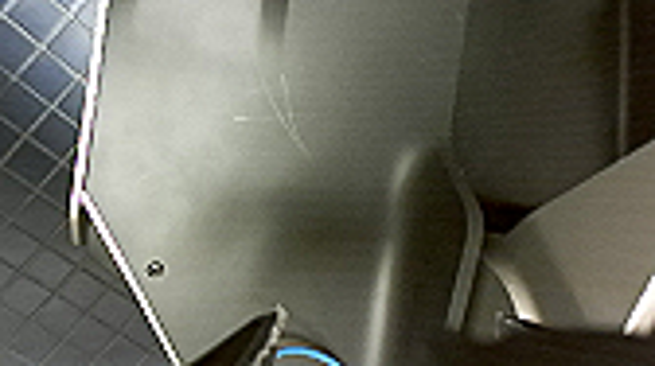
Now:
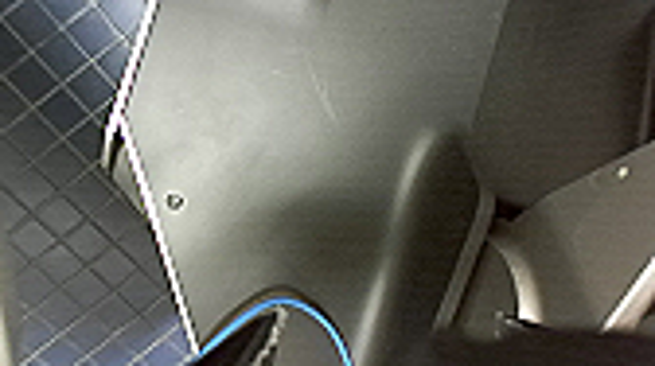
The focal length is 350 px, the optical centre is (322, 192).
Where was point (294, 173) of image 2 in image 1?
[275, 217]
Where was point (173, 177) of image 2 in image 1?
[149, 245]
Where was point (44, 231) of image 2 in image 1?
[36, 286]
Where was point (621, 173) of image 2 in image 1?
[604, 186]
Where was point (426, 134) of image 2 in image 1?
[407, 153]
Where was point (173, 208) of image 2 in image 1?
[155, 276]
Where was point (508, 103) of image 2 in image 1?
[484, 100]
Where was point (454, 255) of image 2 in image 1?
[449, 280]
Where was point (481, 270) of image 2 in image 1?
[479, 291]
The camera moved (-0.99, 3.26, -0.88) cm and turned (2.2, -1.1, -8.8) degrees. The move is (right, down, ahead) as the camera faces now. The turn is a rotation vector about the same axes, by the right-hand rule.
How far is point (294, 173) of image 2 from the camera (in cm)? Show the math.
In image 1: (275, 217)
Lens distortion: small
Without the rotation = (275, 217) rotated by (-2.2, 1.1, 8.8) degrees = (277, 223)
Shift in y = 223 − 173 = 50 px
Pixels from centre = 223 − 192 = 31 px
Depth = (focal length × move down − pixels from centre × move ahead) / shift = (350 × 3.26 − 31 × (-0.88)) / 50 = (1141 − (-27.28)) / 50 = 1168.28 / 50 = 23.4 cm
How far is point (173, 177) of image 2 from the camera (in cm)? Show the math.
In image 1: (149, 245)
Lens distortion: small
Without the rotation = (149, 245) rotated by (-2.2, 1.1, 8.8) degrees = (149, 232)
Shift in y = 232 − 177 = 55 px
Pixels from centre = 232 − 192 = 40 px
Depth = (focal length × move down − pixels from centre × move ahead) / shift = (350 × 3.26 − 40 × (-0.88)) / 55 = (1141 − (-35.2)) / 55 = 1176.2 / 55 = 21.4 cm
